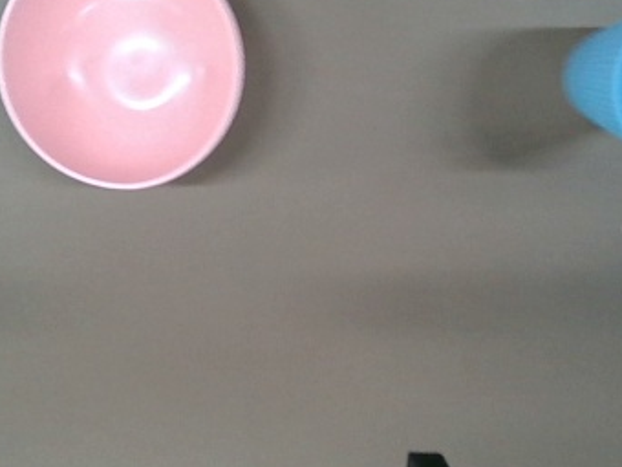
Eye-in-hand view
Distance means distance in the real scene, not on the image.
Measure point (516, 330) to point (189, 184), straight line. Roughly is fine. 0.23 m
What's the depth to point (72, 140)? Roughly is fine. 0.40 m
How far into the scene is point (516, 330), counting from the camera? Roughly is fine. 0.47 m
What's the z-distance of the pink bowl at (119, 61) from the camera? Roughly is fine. 0.41 m
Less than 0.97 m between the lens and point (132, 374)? yes
